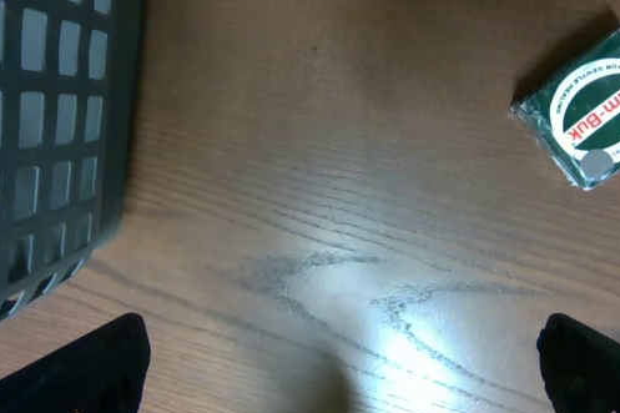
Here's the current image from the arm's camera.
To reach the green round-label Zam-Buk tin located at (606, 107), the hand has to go right.
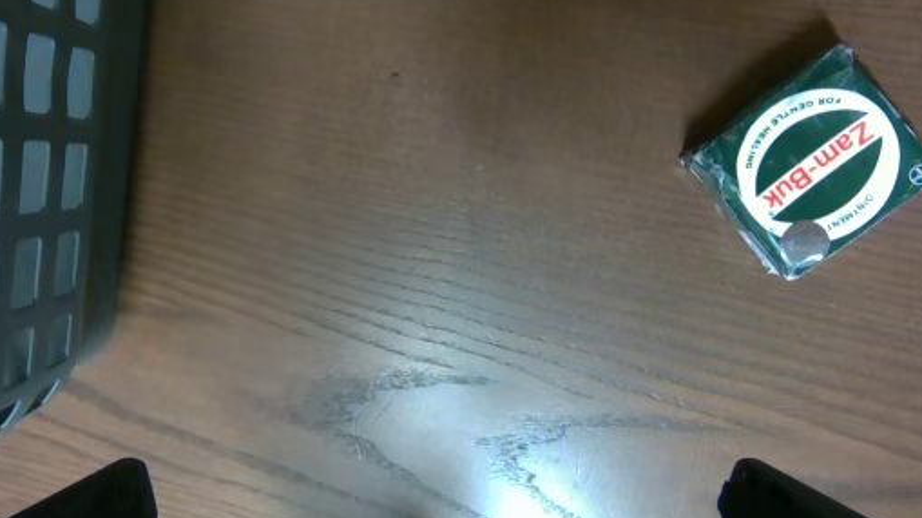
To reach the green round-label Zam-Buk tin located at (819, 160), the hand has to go right.
